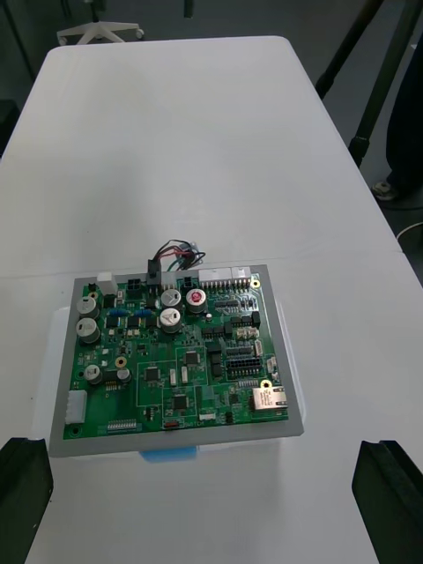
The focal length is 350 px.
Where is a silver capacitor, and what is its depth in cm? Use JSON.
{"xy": [196, 300], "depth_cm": 30.7}
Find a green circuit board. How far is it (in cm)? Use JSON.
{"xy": [216, 363], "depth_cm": 28.5}
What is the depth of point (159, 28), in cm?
302.2
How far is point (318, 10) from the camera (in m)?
3.238
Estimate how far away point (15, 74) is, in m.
2.527
